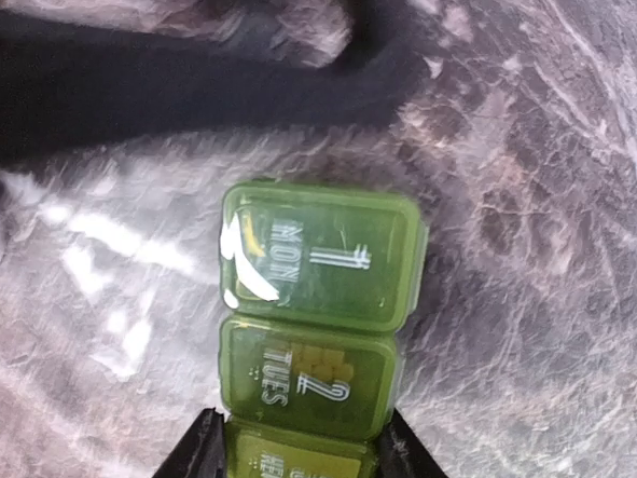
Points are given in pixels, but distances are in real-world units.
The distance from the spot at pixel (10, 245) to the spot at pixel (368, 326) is 12.4 cm.
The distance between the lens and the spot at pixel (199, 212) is 9.8 cm.
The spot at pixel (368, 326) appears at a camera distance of 7.2 cm.
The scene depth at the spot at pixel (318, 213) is 7.0 cm.
